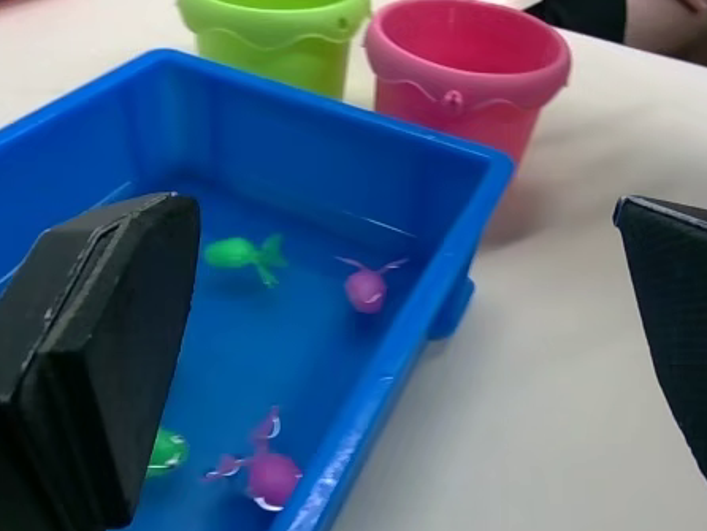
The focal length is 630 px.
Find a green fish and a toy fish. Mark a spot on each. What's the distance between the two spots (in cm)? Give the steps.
Green fish: at (229, 254), depth ≈ 29.3 cm
Toy fish: at (365, 289), depth ≈ 28.1 cm
Difference across the image ≈ 6.6 cm
Depth difference = 29.3 - 28.1 = 1.2 cm
Straight-line distance = √(difference across the image² + depth difference²) = √(6.6² + 1.2²) = 6.7 cm
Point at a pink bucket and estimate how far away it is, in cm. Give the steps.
Pixel: (471, 92)
Opposite edges: (368, 31), (549, 99)
Apparent span = √((549 - 368)² + (99 - 31)²) = 193 px
Real span ≈ 10.0 cm
Depth = focal length × real span / apparent span = 630 × 10.0 / 193 = 32.6 cm
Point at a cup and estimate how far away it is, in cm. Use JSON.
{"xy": [278, 16], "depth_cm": 33.1}
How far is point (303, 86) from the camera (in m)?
0.357
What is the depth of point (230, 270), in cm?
30.1
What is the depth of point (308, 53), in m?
0.344
